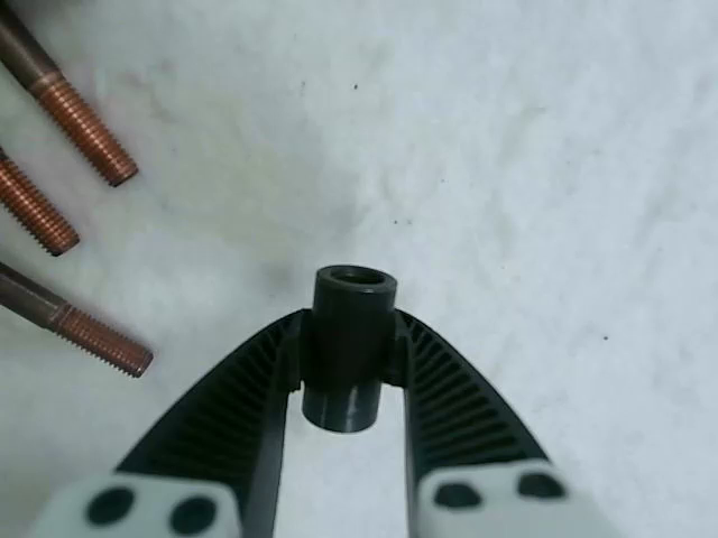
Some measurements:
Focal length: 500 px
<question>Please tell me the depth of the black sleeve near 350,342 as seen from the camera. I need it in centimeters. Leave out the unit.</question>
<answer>12.0</answer>
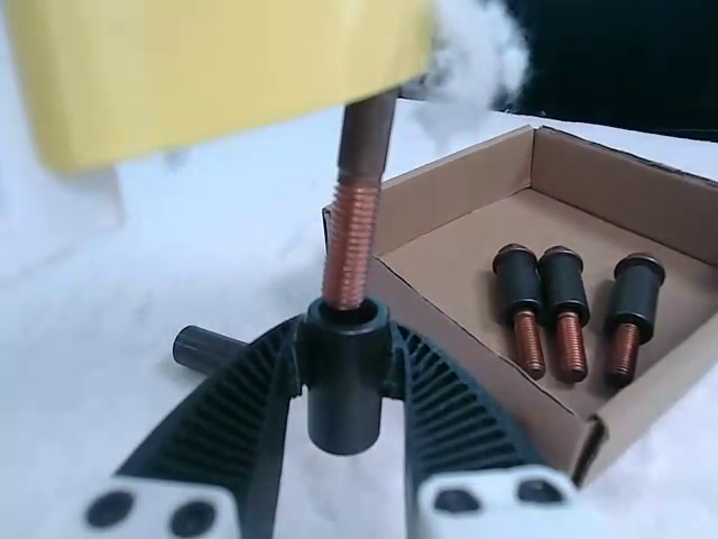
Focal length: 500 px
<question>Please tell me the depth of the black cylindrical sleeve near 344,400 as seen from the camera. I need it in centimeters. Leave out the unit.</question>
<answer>11.8</answer>
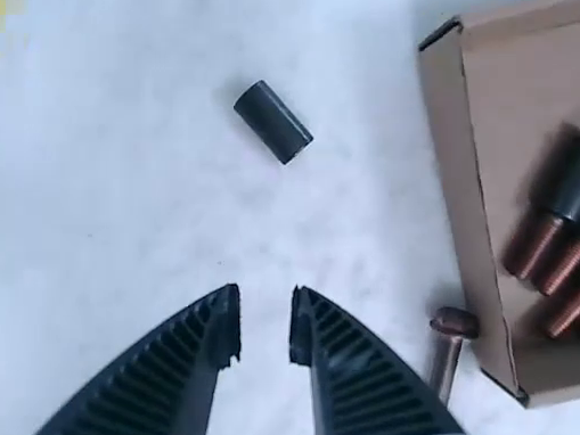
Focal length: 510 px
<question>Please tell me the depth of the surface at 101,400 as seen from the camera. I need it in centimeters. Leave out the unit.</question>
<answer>8.9</answer>
